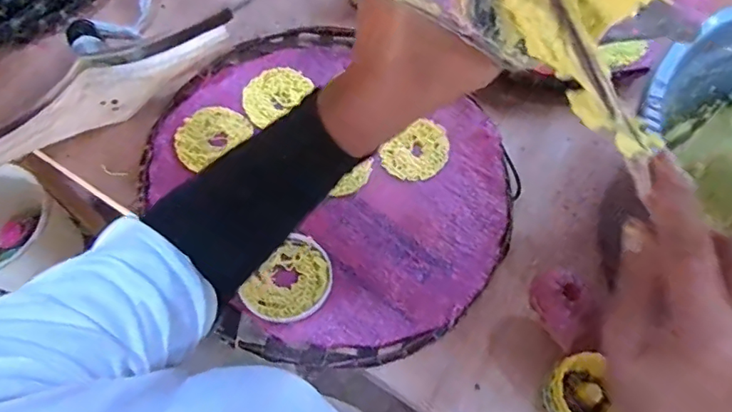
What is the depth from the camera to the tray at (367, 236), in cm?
56.0
